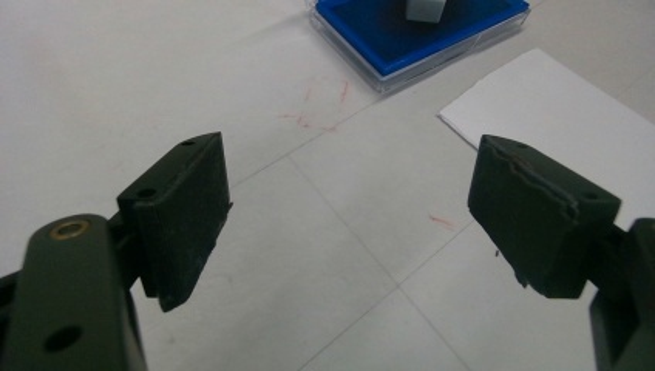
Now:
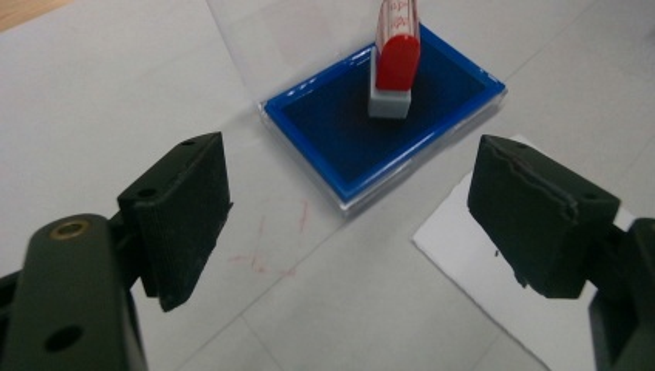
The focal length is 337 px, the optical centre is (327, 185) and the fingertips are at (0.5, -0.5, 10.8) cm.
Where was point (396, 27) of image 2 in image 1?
out of view
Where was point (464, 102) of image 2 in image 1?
[491, 15]
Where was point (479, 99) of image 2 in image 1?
[505, 14]
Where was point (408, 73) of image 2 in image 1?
out of view
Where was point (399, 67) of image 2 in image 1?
out of view
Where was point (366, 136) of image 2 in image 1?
[404, 33]
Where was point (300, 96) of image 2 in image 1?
[348, 0]
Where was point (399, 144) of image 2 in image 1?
[432, 41]
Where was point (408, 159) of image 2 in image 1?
[439, 52]
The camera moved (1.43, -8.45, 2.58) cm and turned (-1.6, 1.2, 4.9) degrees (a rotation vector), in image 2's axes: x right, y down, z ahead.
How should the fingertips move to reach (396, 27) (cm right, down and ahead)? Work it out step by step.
Same point in image 1: out of view, so can't triangulate
Depth: about 16.2 cm
Right of the camera = (x - centre x) * depth / focal length = (396 - 327) * 16.2 / 337 = 3.3 cm
Down from the camera = (y - centre y) * depth / focal length = (27 - 185) * 16.2 / 337 = -7.6 cm
From the fingertips = (right, down, depth) - fingertips = (3.3, -7.6, 16.2) - (0.5, -0.5, 10.8) = (2.8, -7.1, 5.4) cm
Is that point where the fingertips would close? no
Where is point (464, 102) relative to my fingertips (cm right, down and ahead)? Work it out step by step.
Same point in image 1: (491, 15)
Lens distortion: small
Without the rotation = (491, 15) rotated by (1.6, -1.2, -4.9) degrees = (469, -9)
Shift in y = -9 - 102 = -111 px
Pixels from centre = -9 - 185 = -194 px
Depth = (focal length * move down - pixels from centre * move ahead) / shift = (337 * (-8.45) - (-194) * 2.58) / (-111) = (-2847.65 - (-500.52)) / (-111) = -2347.13 / (-111) = 21.1 cm
Right of the camera = (x - centre x) * depth / focal length = (464 - 327) * 21.1 / 337 = 8.6 cm
Down from the camera = (y - centre y) * depth / focal length = (102 - 185) * 21.1 / 337 = -5.2 cm
From the fingertips = (right, down, depth) - fingertips = (8.6, -5.2, 21.1) - (0.5, -0.5, 10.8) = (8.1, -4.7, 10.3) cm
Is that point where the fingertips would close? no
